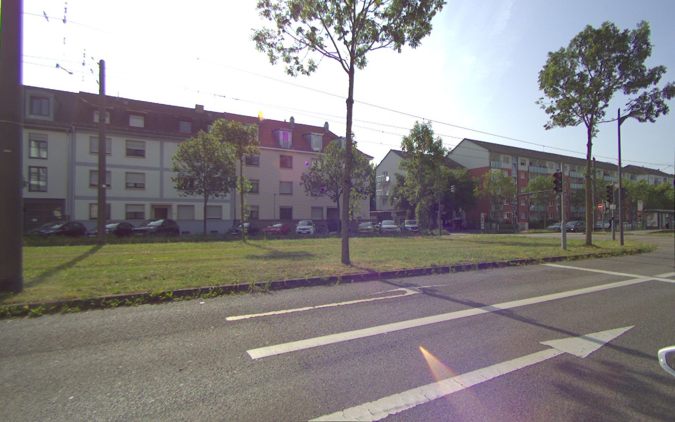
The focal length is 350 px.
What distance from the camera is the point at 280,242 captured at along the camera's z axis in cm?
1760

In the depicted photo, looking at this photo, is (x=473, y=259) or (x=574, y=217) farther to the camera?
(x=574, y=217)

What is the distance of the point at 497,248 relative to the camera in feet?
44.8

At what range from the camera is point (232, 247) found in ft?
47.0

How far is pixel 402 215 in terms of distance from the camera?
64.9 meters

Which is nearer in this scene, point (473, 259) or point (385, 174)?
point (473, 259)

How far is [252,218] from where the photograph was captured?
40.1 m

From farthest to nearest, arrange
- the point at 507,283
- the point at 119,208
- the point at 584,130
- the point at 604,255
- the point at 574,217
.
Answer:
1. the point at 574,217
2. the point at 119,208
3. the point at 584,130
4. the point at 604,255
5. the point at 507,283

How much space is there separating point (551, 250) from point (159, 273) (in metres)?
13.3

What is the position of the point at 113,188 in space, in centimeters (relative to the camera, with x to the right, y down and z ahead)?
(-2182, -233, 3333)

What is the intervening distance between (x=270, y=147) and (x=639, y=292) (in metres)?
38.4

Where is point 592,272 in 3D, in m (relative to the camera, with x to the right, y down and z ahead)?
(6.69, 1.49, 9.19)

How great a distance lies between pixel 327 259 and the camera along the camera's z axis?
9970 millimetres

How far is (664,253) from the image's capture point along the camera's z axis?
46.8ft

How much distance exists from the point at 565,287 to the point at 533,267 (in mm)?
2802

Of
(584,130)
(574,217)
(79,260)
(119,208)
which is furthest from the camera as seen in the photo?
(574,217)

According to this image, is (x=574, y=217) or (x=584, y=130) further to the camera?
(x=574, y=217)

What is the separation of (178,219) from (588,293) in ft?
120

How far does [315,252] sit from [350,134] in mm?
4550

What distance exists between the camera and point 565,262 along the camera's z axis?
11.0 meters

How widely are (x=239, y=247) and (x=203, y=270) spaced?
6.56 m

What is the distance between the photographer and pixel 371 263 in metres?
9.17

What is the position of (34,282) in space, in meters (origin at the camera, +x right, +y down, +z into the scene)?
(-5.89, 1.28, 6.67)
